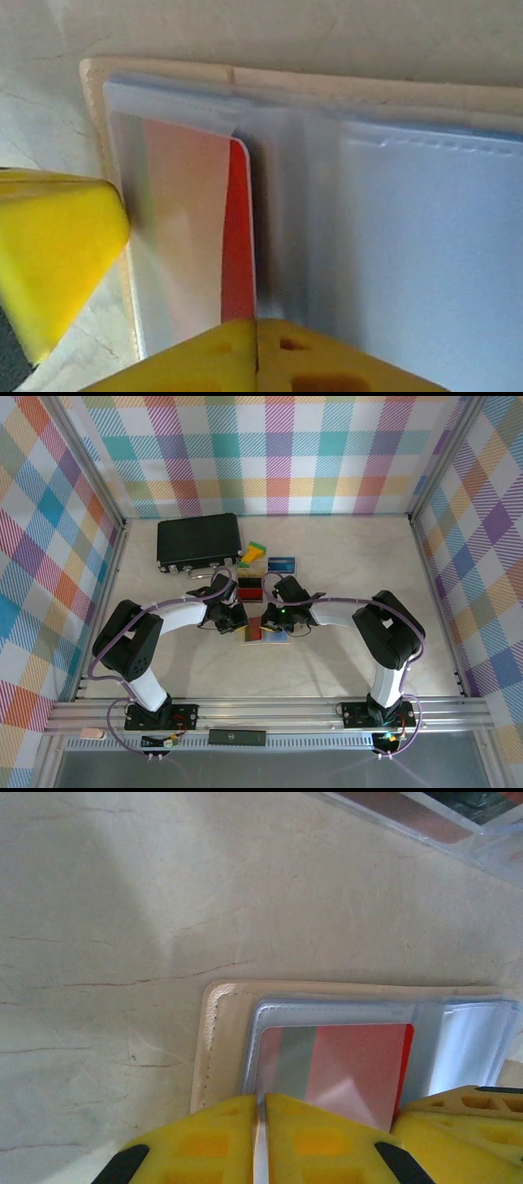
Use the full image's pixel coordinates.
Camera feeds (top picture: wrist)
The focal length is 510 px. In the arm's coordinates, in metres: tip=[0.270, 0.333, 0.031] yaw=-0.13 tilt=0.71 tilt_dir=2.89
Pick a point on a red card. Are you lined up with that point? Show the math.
Red card: pixel (239, 234)
Spot straight below the gripper: (306, 305)
Error right in the image ≈ -0.011 m
Error up in the image ≈ 0.017 m
Image right, in the arm's axes = (cos(yaw), sin(yaw)) = (cos(-0.13), sin(-0.13)) = (0.992, -0.130)
Image up, in the arm's axes = (-sin(yaw), cos(yaw)) = (0.130, 0.992)
Move = error right × image right + error up × image up = -0.011 × (0.992, -0.130) + 0.017 × (0.130, 0.992) = (-0.009, 0.018) m
New position = tip + move = (0.270, 0.333) + (-0.009, 0.018) = (0.261, 0.351) m
Length of the move = √((-0.009)² + 0.018²) = 0.02012 m
Lined up (within 0.02 m)? 0.02012 ≥ 0.02, so no
